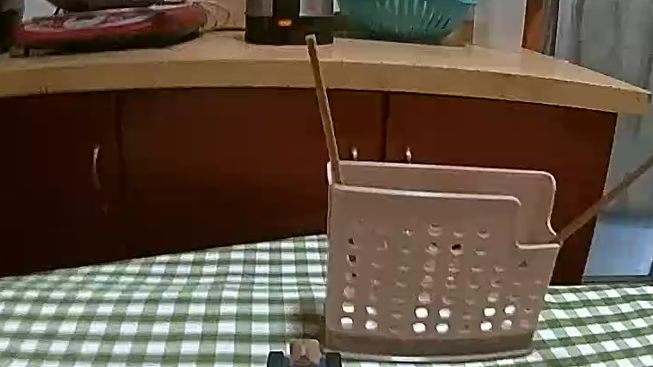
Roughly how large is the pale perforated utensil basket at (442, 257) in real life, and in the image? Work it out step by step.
Physical size ≈ 15.2 cm
Edges: (436, 356), (444, 167)
Size in the image = √((444 - 436)² + (356 - 167)²) = 189 px
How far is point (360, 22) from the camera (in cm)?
99.1
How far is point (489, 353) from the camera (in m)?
0.435
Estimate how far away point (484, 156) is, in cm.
75.6
